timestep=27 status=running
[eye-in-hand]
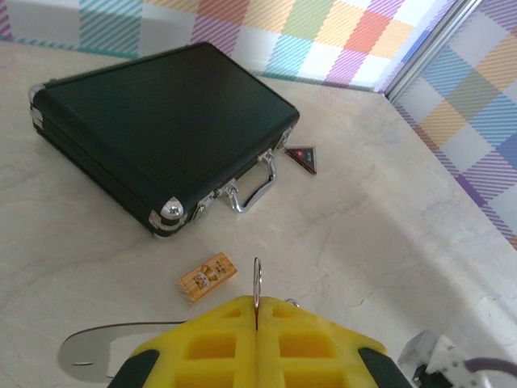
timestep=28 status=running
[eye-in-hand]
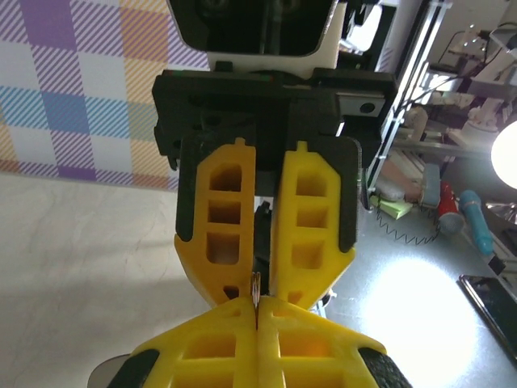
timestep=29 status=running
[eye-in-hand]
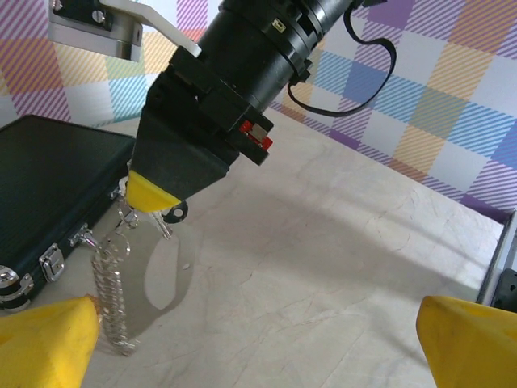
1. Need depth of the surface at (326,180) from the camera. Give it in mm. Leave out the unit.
620
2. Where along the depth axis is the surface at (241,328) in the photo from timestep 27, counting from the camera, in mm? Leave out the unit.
72
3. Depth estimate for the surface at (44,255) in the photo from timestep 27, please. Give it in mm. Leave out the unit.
287
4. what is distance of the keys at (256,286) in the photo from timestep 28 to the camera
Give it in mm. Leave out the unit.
97
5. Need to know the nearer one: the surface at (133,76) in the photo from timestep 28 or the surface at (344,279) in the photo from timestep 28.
surface at (344,279) in the photo from timestep 28
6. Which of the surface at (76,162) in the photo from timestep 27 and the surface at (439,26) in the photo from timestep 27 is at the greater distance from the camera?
surface at (439,26) in the photo from timestep 27
